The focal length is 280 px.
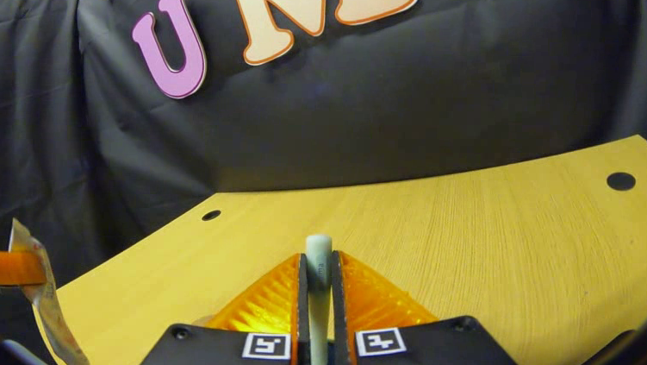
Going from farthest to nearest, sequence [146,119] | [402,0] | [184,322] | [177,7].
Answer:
[146,119] → [177,7] → [402,0] → [184,322]

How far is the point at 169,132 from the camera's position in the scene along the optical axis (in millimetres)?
712

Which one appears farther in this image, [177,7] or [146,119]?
[146,119]

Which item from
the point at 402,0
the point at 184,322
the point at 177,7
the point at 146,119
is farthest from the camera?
the point at 146,119

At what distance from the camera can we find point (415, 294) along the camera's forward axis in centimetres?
23.4

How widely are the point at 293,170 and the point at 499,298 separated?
1.669 feet

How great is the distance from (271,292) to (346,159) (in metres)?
0.457

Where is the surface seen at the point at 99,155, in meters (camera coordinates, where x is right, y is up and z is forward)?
(-0.892, 0.076, 0.836)

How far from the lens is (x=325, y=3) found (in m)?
0.408

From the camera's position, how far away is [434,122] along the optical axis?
44.2cm

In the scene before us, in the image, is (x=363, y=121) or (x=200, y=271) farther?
(x=363, y=121)

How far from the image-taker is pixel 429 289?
23.3 centimetres

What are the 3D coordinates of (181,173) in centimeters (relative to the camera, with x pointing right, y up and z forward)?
(-42.8, 1.9, 76.2)

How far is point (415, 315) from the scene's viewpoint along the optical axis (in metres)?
0.089

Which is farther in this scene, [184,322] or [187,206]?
[187,206]

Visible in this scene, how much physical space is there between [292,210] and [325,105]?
23.7 cm

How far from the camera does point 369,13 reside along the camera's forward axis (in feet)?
1.288

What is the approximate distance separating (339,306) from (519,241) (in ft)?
0.756

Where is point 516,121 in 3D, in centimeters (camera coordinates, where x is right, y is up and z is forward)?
(32.9, 10.1, 37.5)

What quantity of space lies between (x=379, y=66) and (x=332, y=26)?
12.5 centimetres

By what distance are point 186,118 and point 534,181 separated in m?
0.777

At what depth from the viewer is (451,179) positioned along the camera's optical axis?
1.364ft

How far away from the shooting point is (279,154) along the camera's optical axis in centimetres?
61.2
